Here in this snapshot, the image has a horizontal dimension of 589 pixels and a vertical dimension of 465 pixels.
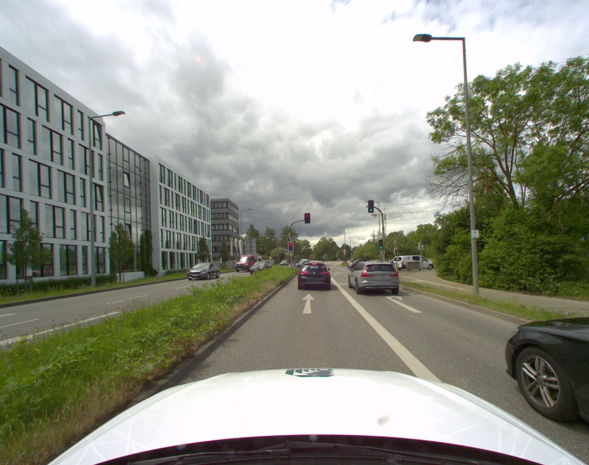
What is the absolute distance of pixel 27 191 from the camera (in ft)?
84.4

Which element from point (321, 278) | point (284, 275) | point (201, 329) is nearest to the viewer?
point (201, 329)

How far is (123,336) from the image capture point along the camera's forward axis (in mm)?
4329

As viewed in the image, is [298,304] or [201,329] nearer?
[201,329]

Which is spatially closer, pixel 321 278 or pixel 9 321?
pixel 9 321

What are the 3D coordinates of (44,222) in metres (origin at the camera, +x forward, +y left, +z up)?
(26.96, 22.13, 0.77)

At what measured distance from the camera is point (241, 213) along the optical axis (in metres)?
51.2

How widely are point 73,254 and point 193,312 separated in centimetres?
3145

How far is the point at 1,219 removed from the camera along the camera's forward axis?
938 inches

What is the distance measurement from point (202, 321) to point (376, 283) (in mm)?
7865

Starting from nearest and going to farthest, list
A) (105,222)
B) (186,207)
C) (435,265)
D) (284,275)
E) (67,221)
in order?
1. (284,275)
2. (435,265)
3. (67,221)
4. (105,222)
5. (186,207)

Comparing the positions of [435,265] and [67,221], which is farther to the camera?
[67,221]

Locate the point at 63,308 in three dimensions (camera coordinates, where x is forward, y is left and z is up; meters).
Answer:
(10.90, 8.53, -2.80)

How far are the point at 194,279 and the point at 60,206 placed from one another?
15.3 m

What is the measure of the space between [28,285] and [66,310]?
44.9 ft

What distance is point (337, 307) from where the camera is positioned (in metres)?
9.34

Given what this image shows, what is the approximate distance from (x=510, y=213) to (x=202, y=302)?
17449mm

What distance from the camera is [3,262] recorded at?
2329cm

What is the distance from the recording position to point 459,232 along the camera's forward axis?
67.0 feet

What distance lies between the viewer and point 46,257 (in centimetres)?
2114

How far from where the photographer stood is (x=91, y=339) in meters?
3.91

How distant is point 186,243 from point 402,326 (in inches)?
2201

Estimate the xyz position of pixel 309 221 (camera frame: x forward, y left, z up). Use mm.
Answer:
(32679, -1774, 1076)
